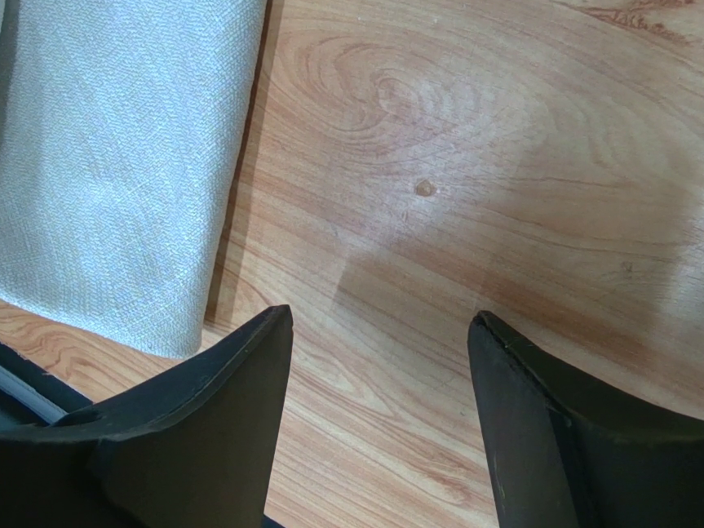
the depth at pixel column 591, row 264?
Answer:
Around 0.133 m.
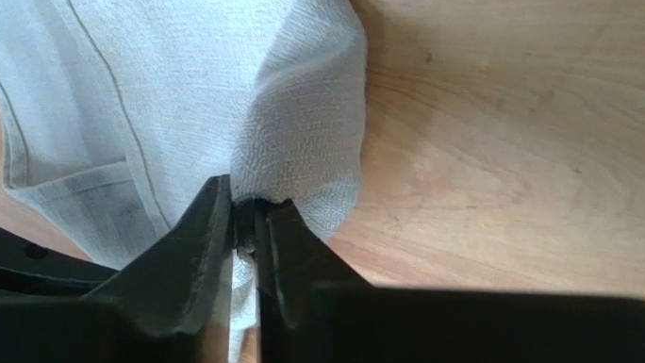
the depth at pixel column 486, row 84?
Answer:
Around 0.147 m.
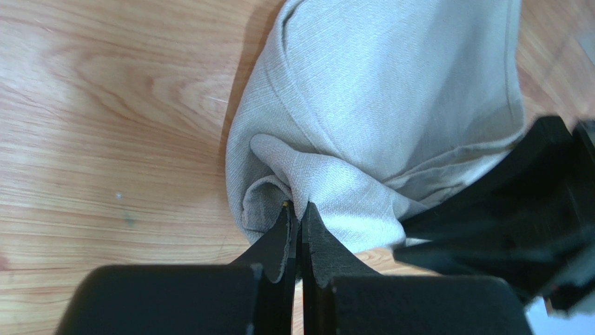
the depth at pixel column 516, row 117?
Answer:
Around 0.240 m.
